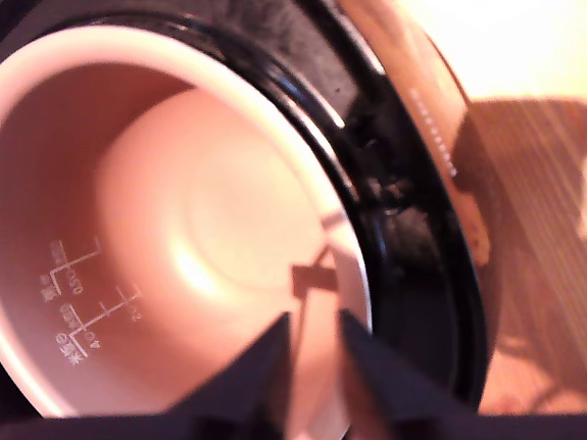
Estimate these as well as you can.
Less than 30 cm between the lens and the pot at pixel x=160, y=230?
Yes.

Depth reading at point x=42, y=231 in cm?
Looks like 19.1 cm.

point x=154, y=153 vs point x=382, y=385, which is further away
point x=154, y=153

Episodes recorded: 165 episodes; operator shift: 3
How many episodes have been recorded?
A total of 165 episodes have been recorded.

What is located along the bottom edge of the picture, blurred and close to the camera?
The dark gripper fingers

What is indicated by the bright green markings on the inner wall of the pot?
The markings on the inner wall are white rather than bright green, and they appear to be measuring lines.

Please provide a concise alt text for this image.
A robot gripper is positioned above an open, empty cooking pot set in a black rim, with a wooden surface alongside.

